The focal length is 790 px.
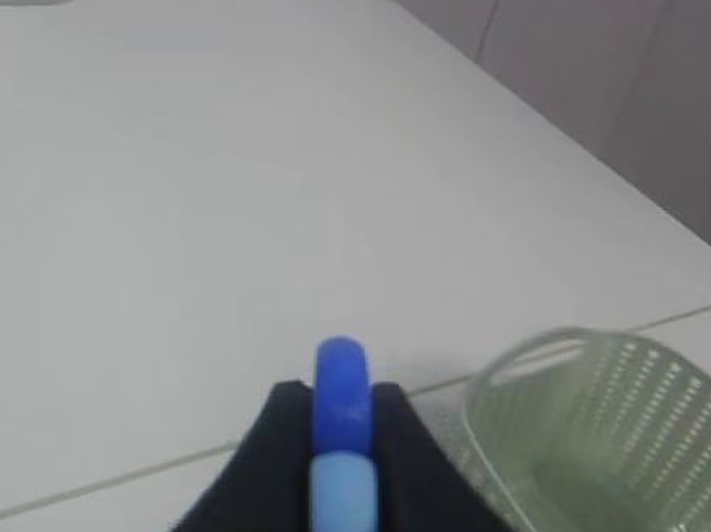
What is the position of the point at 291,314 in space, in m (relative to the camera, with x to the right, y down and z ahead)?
(-0.042, 0.032, 0.521)

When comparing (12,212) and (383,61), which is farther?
(383,61)

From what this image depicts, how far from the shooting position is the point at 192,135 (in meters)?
0.668

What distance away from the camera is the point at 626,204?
0.733 meters

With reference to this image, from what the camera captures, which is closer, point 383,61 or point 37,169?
point 37,169

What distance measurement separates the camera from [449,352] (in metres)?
0.525

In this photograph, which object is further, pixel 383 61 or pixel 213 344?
pixel 383 61

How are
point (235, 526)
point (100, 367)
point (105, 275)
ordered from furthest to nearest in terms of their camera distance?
1. point (105, 275)
2. point (100, 367)
3. point (235, 526)

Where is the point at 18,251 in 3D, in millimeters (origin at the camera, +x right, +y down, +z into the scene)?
(-220, -9, 511)

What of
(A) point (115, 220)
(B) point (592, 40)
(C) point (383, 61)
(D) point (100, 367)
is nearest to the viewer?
(D) point (100, 367)

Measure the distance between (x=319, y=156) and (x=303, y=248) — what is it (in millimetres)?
137

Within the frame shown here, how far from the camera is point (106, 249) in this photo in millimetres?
530

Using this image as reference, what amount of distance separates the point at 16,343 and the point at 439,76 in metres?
0.574

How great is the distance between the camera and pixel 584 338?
16.34 inches

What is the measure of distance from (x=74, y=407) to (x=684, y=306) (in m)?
0.451

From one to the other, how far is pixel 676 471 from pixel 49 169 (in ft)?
1.525

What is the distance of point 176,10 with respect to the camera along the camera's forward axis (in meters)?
0.868

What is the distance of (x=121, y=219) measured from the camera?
559mm

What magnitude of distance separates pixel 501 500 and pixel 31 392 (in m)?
0.255

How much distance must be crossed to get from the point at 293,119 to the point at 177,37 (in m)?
0.186

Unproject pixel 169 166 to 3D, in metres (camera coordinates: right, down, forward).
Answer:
(-0.149, -0.080, 0.624)

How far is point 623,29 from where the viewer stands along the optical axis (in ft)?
4.136

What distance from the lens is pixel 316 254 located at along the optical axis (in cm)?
57.5
